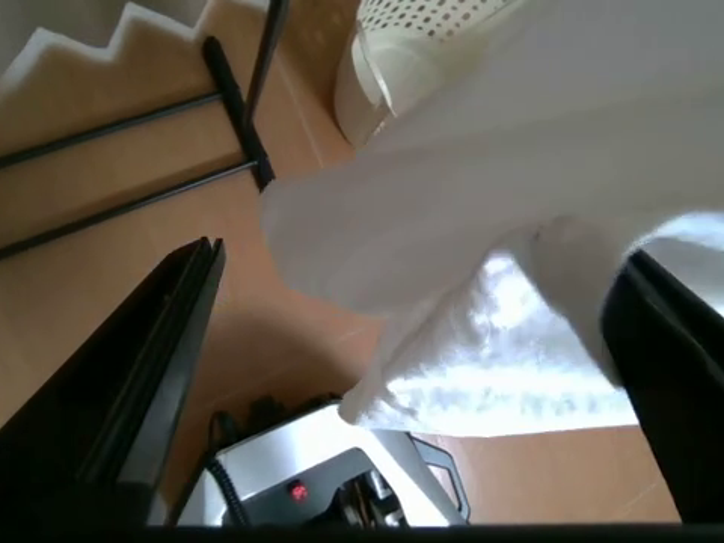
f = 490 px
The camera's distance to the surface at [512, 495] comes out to 52 inches.
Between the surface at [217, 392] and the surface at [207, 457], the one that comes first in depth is the surface at [207, 457].
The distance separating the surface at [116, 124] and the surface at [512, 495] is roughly 52 inches.
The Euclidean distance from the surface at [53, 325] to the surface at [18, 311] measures 3 inches.
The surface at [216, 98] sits 44 inches from the camera.
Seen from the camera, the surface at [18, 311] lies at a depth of 39 inches.
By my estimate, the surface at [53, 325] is 39 inches from the camera.
